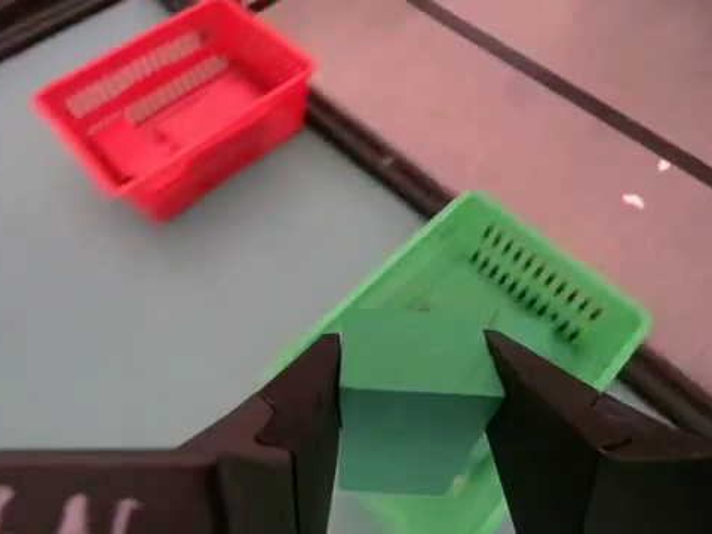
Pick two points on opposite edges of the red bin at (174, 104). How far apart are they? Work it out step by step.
Real size: about 14.7 cm
Edges: (85, 167), (281, 36)
Size in pixels = sqrt((281 - 85)^2 + (167 - 36)^2) = 236 px
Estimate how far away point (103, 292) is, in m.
0.29
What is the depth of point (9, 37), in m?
0.38
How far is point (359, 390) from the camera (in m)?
0.09
